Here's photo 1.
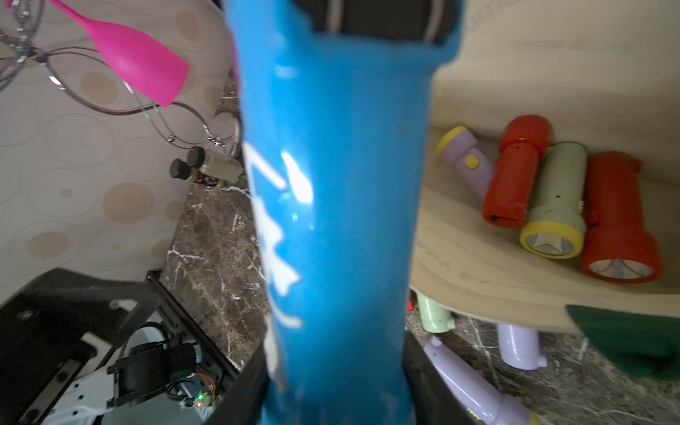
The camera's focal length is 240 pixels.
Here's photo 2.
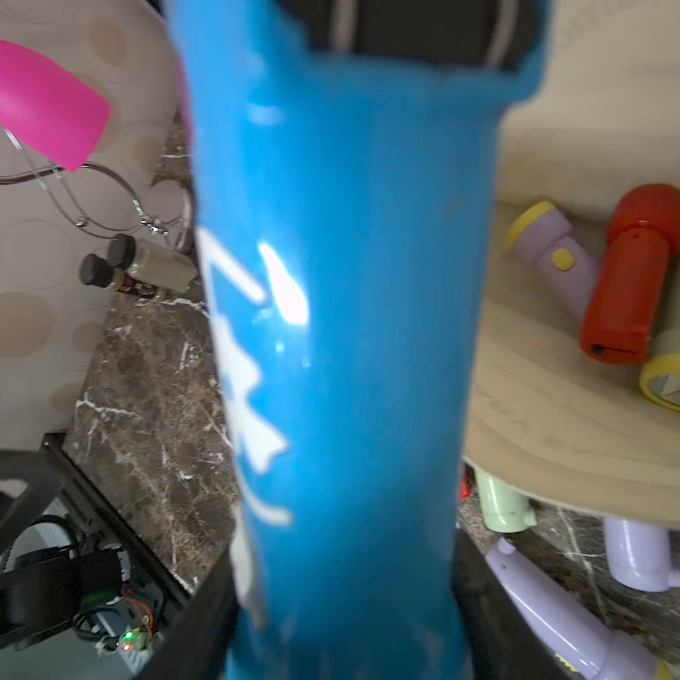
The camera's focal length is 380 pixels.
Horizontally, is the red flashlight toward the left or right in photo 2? right
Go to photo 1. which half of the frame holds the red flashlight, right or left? right
